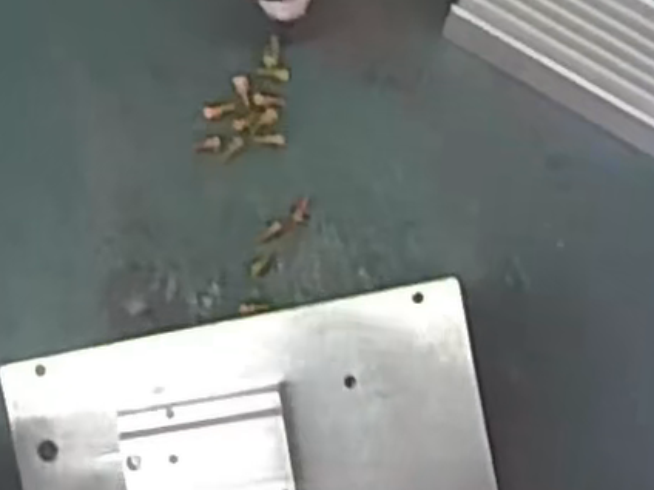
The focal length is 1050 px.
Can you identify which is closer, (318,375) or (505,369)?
(318,375)

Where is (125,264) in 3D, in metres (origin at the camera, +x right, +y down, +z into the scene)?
(-0.082, 0.008, 0.425)

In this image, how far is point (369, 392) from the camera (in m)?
0.374

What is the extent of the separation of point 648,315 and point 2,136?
27.2 cm

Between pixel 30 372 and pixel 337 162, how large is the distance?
0.148 metres

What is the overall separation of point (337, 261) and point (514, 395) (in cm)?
8.9

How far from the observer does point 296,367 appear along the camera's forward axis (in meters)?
0.373

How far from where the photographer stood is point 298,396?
1.226 ft

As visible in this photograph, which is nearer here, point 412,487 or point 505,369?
point 412,487

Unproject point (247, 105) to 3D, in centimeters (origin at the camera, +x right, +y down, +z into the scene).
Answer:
(-3.2, -5.5, 42.6)

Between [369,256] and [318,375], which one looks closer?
[318,375]

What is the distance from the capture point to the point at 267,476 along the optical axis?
1.113 ft

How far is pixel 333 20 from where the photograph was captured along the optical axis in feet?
1.421

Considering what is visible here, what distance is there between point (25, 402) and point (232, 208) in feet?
0.377

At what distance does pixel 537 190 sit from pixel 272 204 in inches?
4.10

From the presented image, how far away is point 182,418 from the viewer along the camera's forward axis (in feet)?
1.111

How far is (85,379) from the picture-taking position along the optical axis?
37.2 cm

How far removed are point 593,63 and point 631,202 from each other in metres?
0.058

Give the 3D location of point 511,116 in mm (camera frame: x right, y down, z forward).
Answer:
(72, -50, 431)

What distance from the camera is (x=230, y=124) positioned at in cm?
42.5

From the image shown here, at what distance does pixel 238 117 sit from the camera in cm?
42.5
